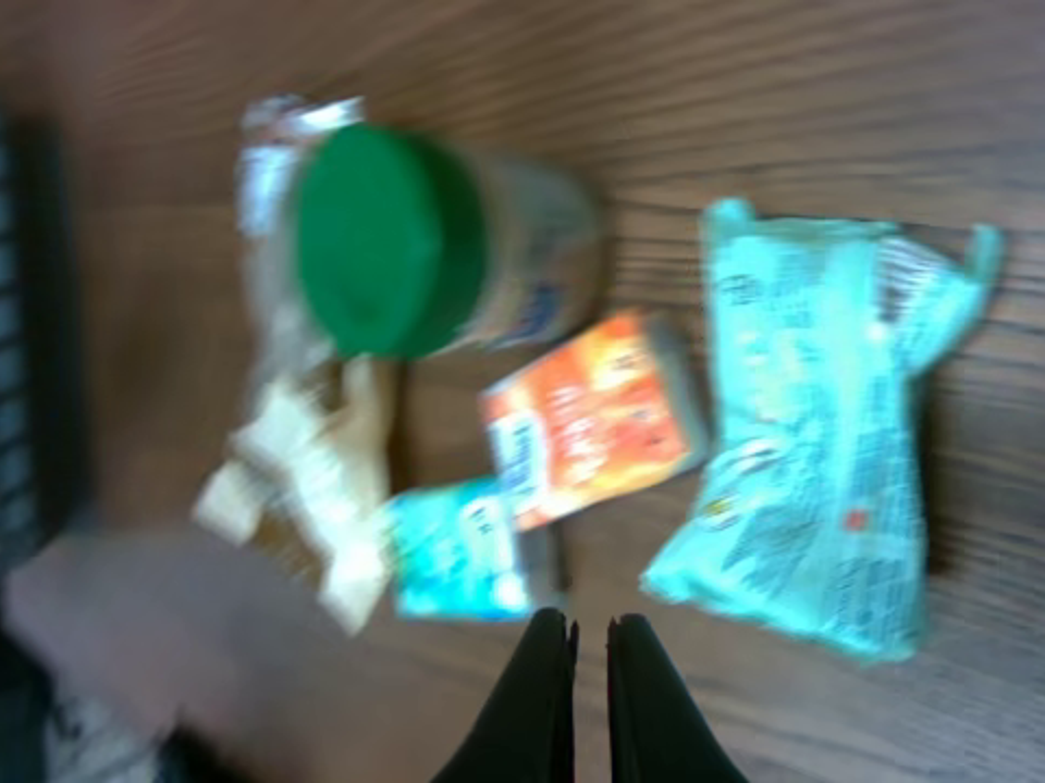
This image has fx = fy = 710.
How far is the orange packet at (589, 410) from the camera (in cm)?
22.8
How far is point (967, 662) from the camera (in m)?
0.195
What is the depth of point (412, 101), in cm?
30.1
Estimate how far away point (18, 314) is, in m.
0.508
